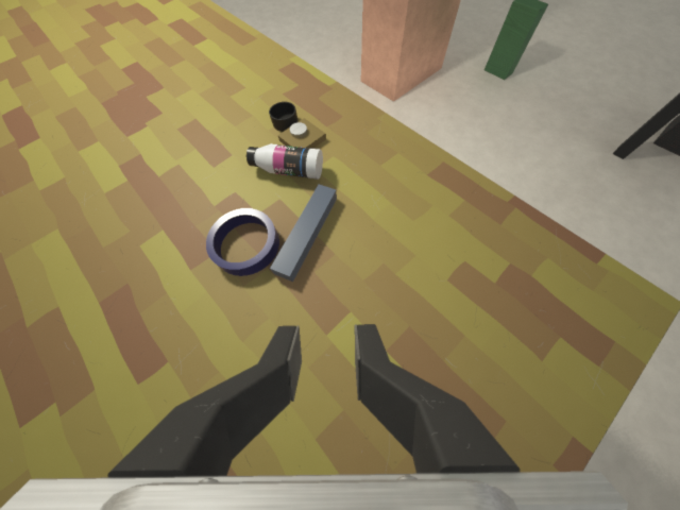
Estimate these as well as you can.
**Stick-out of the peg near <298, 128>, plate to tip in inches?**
Roughly 0.3 inches.

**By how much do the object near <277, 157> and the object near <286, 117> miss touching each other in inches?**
Roughly 2.6 inches.

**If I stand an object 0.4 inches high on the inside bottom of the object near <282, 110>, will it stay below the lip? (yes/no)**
Yes.

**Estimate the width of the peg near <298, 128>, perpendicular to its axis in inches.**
Roughly 1.1 inches.

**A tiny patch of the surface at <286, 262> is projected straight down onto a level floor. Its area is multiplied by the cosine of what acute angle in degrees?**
Roughly 0°.

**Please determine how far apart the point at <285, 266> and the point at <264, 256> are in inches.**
Roughly 1.3 inches.

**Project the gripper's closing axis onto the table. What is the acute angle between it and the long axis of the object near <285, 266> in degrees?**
Roughly 66°.

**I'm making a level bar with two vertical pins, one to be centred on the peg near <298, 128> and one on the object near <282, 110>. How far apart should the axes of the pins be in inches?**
Roughly 2.0 inches.

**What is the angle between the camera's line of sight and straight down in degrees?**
Roughly 25°.

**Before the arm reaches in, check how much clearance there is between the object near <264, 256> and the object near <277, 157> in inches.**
Roughly 3.0 inches.

